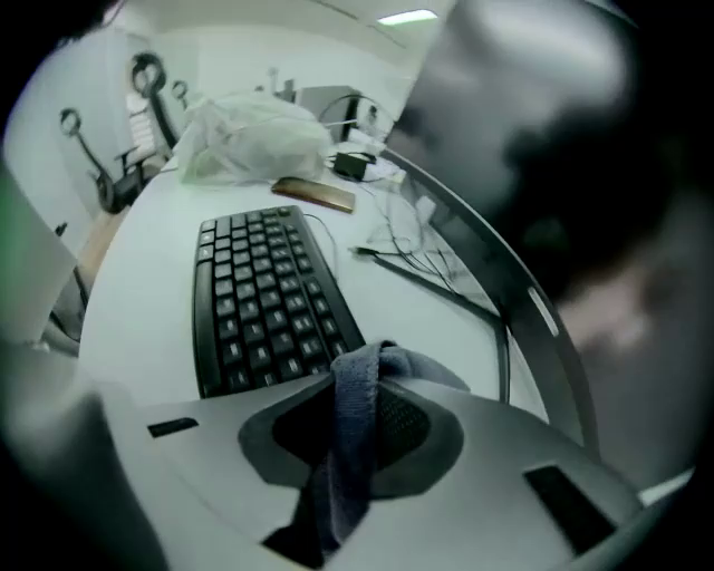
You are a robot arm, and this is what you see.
| depth at the surface at 437,287 (cm) | 22.6 |
| more distant: the surface at 357,174 or the surface at 268,196 | surface at 357,174 |
| lens-to-surface at 275,171 distance (cm) | 26.8 |
